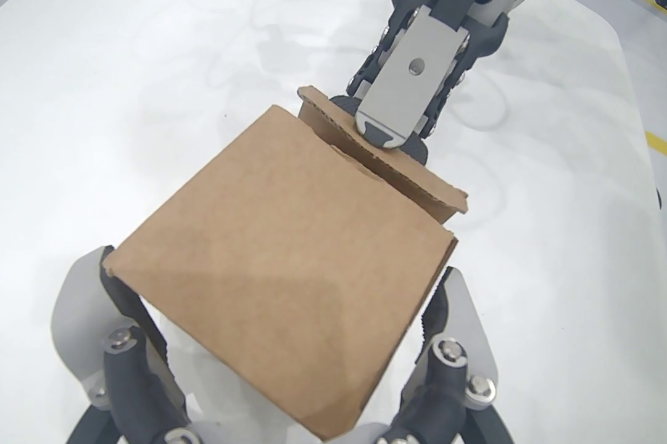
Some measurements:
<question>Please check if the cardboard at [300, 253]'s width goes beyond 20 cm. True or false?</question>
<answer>False.</answer>
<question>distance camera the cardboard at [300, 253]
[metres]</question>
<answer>0.096 m.</answer>
